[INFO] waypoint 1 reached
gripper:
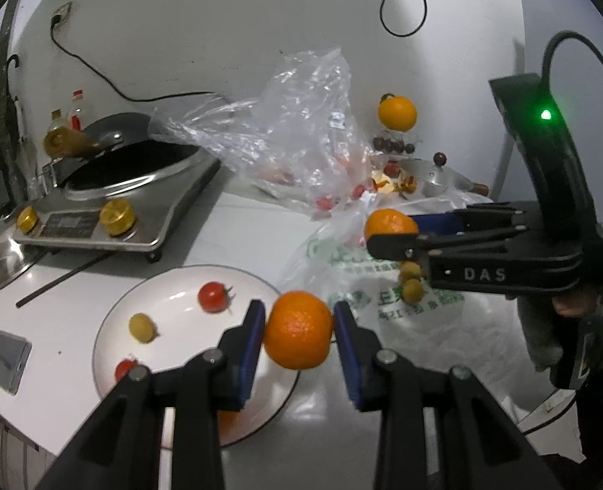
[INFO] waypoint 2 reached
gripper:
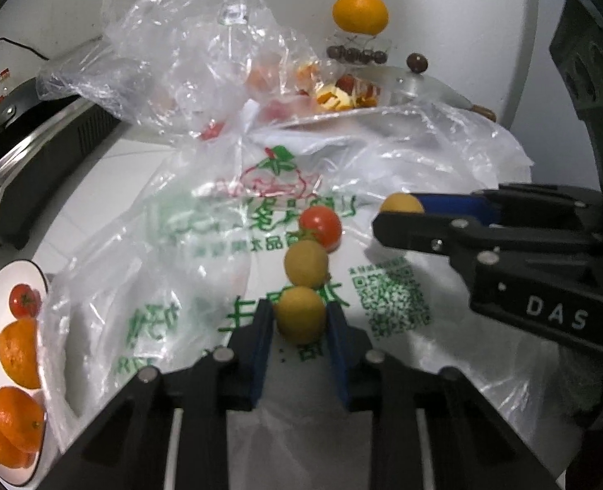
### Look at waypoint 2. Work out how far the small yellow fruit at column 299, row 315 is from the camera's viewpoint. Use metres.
0.107

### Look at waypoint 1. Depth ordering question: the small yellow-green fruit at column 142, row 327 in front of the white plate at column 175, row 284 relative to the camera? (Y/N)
Y.

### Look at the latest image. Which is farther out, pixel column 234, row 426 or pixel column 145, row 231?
pixel column 145, row 231

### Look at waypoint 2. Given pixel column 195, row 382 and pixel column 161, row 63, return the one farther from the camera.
pixel column 161, row 63

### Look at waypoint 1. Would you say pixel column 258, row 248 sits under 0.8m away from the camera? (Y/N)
Y.

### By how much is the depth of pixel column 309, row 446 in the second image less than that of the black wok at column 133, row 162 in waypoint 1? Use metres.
0.233

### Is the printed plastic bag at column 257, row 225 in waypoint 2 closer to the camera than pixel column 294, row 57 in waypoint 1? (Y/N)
Y.

